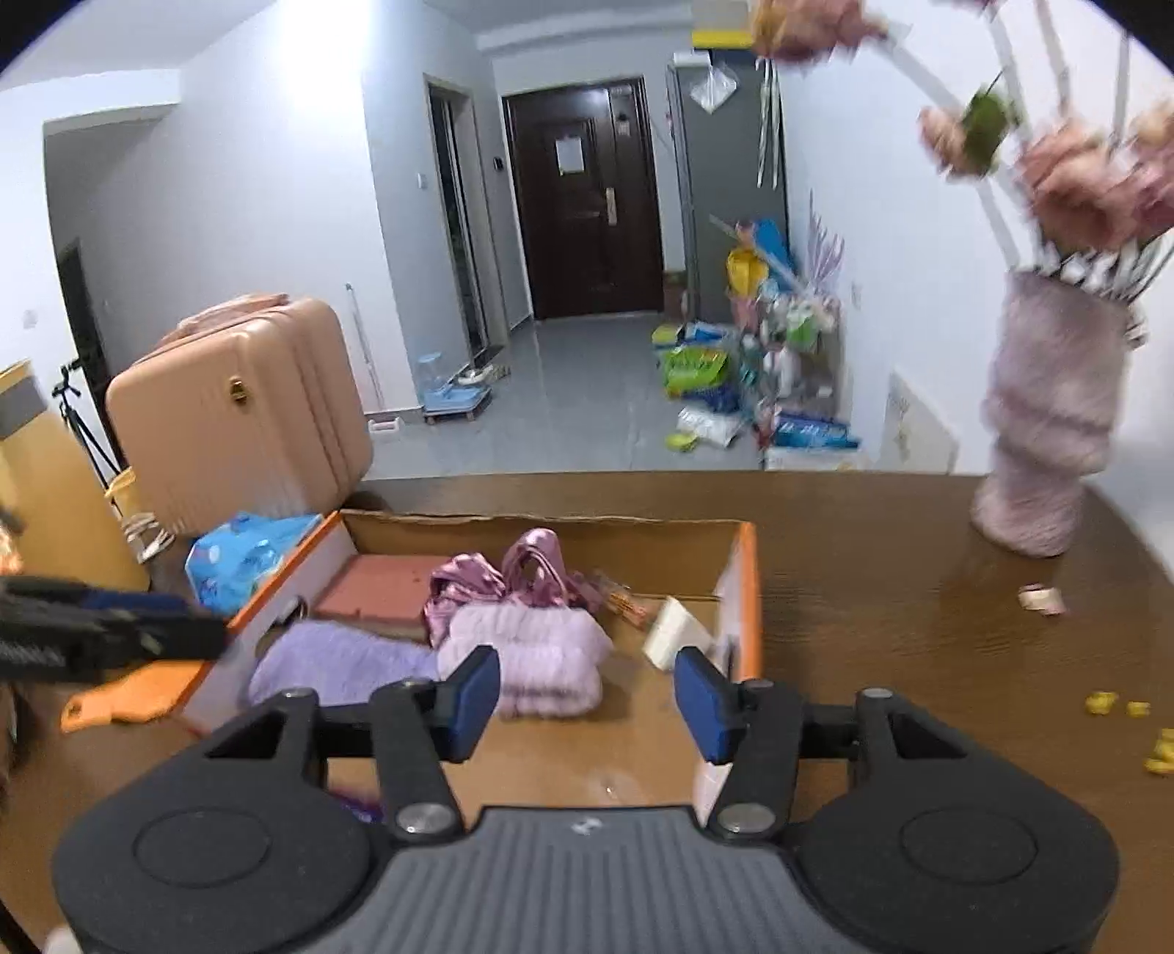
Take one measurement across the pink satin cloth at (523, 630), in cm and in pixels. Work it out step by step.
Actual size ≈ 9.6 cm
Endpoints: (437, 653), (590, 613)
Apparent size = √((590 − 437)² + (653 − 613)²) = 158 px
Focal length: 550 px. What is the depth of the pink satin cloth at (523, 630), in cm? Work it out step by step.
Depth = focal length × actual size / apparent size = 550 × 9.6 / 158 = 33.4 cm
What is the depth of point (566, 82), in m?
3.24
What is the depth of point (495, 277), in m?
3.61
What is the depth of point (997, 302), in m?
0.66
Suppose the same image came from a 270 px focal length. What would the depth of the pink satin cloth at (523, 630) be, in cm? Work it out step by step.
Depth = focal length × actual size / apparent size = 270 × 9.6 / 158 = 16.4 cm
